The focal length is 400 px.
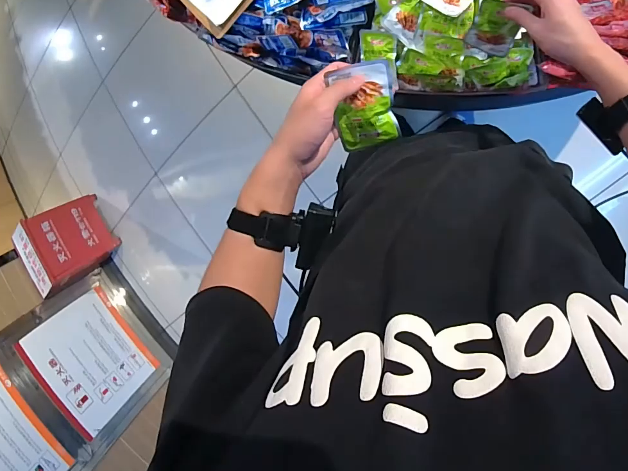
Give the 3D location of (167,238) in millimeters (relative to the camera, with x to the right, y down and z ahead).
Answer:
(-693, 25, 1768)

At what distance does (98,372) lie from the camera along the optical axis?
5.030ft

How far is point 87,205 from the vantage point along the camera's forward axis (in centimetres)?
182.6

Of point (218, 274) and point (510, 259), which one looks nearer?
point (510, 259)

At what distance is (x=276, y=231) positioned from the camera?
1.318 ft

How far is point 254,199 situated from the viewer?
1.283 feet

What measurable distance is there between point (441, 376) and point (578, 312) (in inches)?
3.79

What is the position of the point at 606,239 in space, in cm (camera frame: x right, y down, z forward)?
(32.0, 1.1, 35.2)

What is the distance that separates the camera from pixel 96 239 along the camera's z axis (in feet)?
5.805

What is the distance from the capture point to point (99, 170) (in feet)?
6.132

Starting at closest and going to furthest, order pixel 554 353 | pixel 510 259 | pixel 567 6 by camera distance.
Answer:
pixel 554 353 → pixel 510 259 → pixel 567 6

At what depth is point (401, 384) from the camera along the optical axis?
0.196m

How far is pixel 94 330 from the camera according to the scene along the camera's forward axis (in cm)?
166.7

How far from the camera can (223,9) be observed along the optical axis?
564 mm

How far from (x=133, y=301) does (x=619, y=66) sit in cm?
225.3

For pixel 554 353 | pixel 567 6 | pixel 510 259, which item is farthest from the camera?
pixel 567 6

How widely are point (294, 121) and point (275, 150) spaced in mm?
34

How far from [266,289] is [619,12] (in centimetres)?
60.3

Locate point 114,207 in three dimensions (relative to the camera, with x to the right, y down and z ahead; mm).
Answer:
(-1056, -121, 1879)

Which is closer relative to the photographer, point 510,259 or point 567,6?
point 510,259

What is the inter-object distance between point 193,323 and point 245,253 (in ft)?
0.301

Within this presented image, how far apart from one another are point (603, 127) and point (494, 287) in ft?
0.868
